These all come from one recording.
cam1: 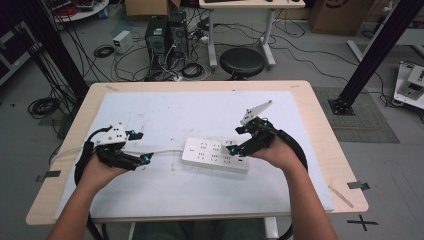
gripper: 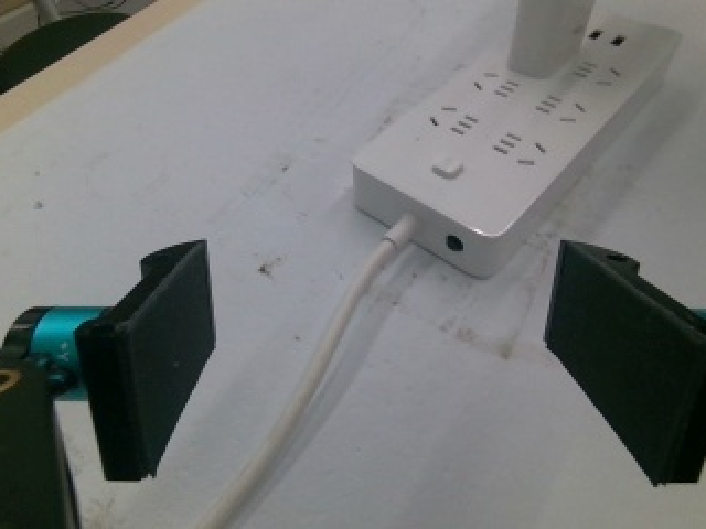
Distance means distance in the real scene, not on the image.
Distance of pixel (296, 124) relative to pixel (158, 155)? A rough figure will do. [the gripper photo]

around 9 centimetres

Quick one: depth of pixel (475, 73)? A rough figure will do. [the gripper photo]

around 28 centimetres

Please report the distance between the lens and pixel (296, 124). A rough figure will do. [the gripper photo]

around 31 centimetres

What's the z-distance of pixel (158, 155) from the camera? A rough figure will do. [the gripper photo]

around 30 centimetres

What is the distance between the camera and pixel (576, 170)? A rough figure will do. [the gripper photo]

around 25 centimetres

